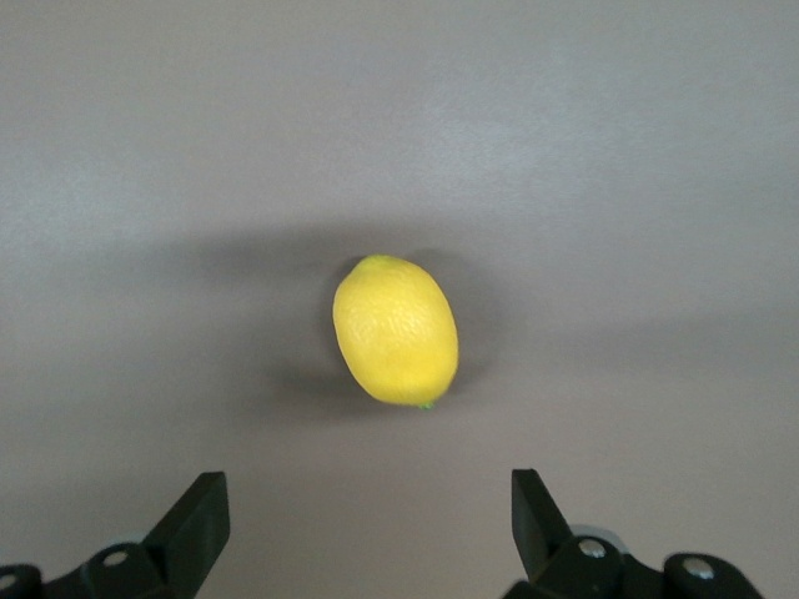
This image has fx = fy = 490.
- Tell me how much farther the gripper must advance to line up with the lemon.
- Approx. 8.7 cm.
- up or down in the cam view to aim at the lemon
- The answer is up.
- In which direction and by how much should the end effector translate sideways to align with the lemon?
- 0.7 cm right or so.
